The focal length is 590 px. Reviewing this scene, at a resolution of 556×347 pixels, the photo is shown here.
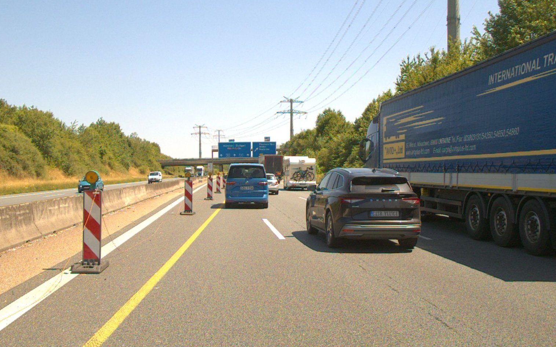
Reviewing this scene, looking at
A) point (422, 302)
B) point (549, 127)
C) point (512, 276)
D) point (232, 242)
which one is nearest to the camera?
point (422, 302)

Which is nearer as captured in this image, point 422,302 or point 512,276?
point 422,302

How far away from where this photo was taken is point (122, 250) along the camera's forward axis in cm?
1141

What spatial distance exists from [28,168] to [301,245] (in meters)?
72.3

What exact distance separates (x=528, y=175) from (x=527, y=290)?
172 inches

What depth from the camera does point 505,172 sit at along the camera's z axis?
12743 millimetres

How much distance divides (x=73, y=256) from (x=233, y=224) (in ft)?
24.5

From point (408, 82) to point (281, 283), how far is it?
201ft

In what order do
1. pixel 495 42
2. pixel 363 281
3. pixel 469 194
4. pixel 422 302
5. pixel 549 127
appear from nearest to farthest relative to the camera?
1. pixel 422 302
2. pixel 363 281
3. pixel 549 127
4. pixel 469 194
5. pixel 495 42

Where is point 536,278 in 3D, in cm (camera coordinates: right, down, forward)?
(384, 148, 893)

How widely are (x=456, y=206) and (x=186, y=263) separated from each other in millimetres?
10518

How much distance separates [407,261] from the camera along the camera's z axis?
10411 mm

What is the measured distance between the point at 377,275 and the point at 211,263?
9.19 feet

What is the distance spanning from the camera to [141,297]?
7.22 m

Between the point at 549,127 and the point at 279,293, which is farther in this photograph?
the point at 549,127

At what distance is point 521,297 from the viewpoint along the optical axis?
24.7ft

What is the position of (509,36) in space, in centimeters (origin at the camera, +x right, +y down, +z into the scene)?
(1544, -875, 3989)

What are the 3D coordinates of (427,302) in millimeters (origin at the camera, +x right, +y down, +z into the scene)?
(1785, 1478, 7146)

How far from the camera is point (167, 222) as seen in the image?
17.8 m

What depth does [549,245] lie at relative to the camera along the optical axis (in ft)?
36.8

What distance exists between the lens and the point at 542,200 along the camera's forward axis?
1158 centimetres

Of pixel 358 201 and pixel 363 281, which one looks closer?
pixel 363 281

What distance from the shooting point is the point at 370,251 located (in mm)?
11652
